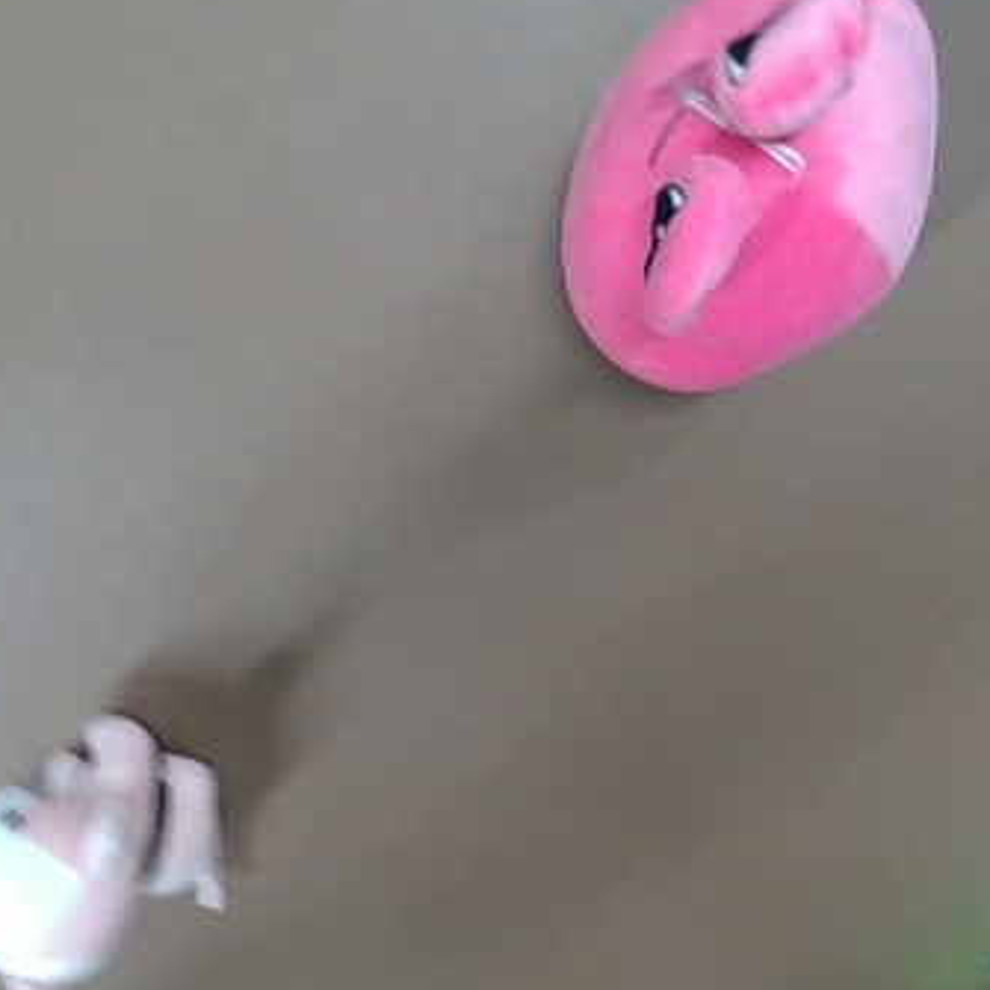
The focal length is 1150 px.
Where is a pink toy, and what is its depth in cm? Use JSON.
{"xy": [749, 184], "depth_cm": 42.6}
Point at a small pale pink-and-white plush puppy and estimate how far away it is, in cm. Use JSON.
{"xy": [48, 870], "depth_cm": 63.4}
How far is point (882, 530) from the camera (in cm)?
64.4
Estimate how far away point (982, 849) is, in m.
0.728
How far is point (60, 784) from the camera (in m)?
0.751
